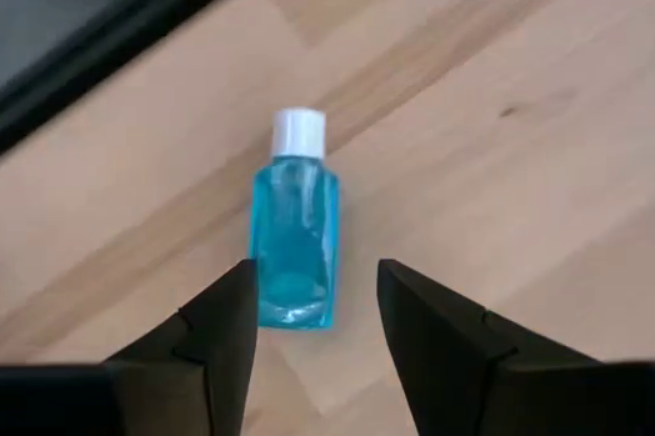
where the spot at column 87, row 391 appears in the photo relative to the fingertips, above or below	below
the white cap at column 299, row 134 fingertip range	8 centimetres
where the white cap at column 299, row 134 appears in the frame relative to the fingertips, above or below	above
